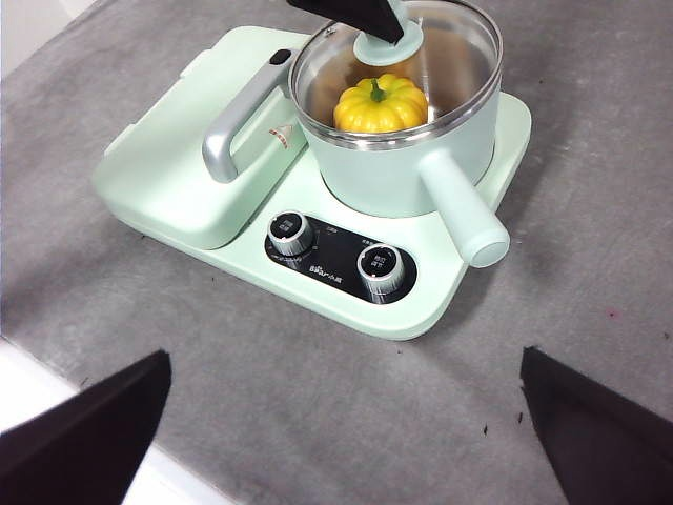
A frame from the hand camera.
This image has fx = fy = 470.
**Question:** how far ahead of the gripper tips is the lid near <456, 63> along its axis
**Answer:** 0.296 meters

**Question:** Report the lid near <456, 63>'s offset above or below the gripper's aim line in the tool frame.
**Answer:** Up: 0.074 meters

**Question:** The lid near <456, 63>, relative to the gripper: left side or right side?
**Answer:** Right

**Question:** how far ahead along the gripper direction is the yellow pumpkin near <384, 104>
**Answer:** 0.301 meters

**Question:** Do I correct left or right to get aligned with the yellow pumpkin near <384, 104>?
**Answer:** Right

